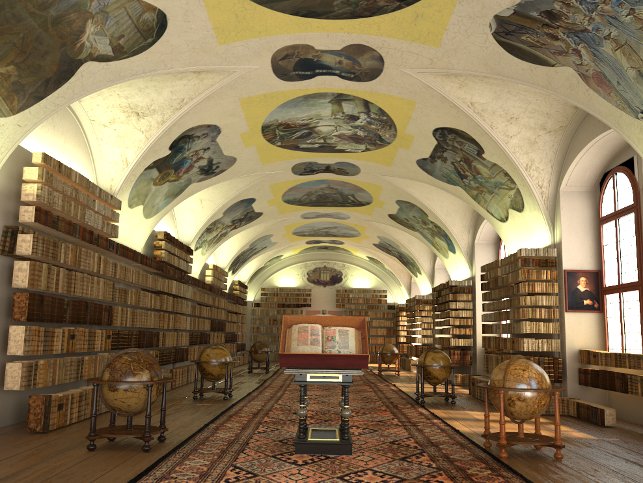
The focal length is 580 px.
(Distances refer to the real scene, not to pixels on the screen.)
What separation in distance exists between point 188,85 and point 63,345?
5977 mm

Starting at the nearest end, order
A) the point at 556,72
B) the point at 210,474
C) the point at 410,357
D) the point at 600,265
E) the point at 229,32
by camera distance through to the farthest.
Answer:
the point at 210,474
the point at 556,72
the point at 229,32
the point at 600,265
the point at 410,357

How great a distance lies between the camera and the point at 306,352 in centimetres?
798

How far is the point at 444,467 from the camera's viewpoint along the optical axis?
737 cm

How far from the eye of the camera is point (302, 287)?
129 ft

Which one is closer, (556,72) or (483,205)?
(556,72)

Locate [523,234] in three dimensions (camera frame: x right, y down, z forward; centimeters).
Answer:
(552, -19, 1580)

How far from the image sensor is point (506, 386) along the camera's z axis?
830 cm

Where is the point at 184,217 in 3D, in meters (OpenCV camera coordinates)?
(-5.12, -0.90, 21.57)

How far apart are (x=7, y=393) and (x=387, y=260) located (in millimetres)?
28259

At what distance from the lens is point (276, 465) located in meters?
7.29

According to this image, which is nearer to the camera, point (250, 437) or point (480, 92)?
point (250, 437)

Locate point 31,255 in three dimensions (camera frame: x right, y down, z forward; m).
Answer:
(-5.03, 0.25, 10.00)

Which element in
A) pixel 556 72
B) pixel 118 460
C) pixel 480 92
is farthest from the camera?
pixel 480 92

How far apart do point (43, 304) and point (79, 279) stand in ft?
4.94

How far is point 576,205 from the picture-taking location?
13.9 m

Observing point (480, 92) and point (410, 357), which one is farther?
point (410, 357)

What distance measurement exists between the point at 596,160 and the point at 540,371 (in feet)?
22.3

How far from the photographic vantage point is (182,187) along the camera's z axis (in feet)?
56.9

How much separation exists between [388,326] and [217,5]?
30306 mm

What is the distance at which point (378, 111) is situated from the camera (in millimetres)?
14871

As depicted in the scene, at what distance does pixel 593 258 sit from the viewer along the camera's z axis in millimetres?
13675

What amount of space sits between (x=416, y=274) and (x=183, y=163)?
1879 cm
